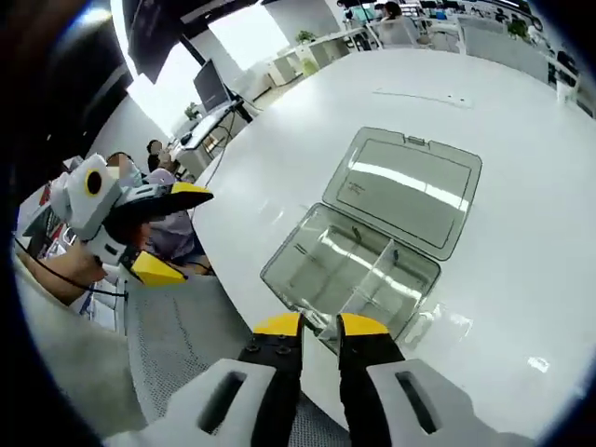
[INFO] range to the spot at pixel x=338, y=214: 9.0 inches
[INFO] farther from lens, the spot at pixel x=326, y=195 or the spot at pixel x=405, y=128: The spot at pixel x=405, y=128
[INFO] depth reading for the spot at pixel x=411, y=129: 11.8 inches
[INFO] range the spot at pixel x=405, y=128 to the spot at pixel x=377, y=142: 5.6 inches
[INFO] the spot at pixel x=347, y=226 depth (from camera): 9.3 inches
